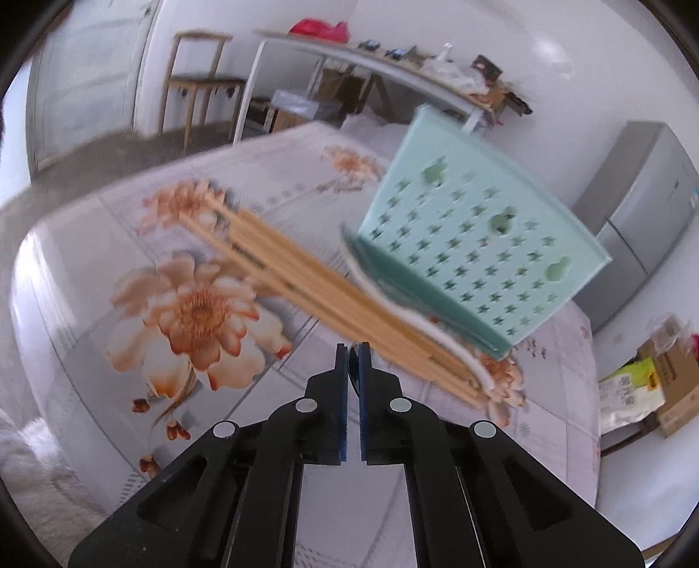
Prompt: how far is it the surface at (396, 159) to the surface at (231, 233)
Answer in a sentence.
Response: It comes to 14.1 centimeters.

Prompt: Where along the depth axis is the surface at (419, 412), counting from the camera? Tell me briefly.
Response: Around 7.4 centimeters.

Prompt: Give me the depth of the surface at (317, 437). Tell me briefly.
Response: Looks like 6.8 centimeters.

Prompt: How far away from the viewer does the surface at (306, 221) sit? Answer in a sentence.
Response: The camera is 24.9 centimeters from the surface at (306, 221).

